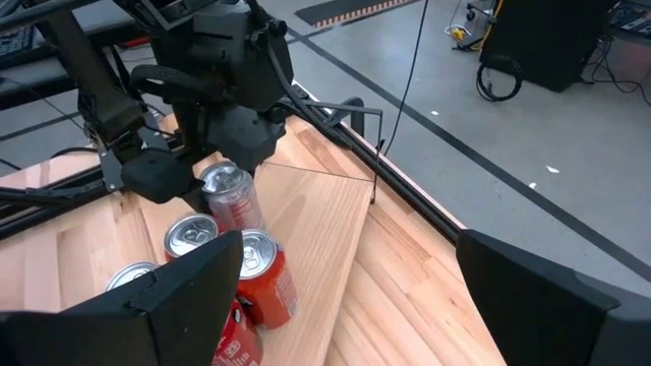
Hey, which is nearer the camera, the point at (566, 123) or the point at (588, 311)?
The point at (588, 311).
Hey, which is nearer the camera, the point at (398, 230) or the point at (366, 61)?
The point at (398, 230).
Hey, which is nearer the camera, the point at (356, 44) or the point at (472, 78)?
The point at (472, 78).
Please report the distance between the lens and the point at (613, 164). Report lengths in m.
About 1.68 metres.
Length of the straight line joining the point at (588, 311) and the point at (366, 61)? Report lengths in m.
About 2.70 metres.
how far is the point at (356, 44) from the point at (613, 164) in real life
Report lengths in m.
About 1.96 metres.
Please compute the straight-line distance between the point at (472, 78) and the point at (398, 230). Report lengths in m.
About 2.18 metres.
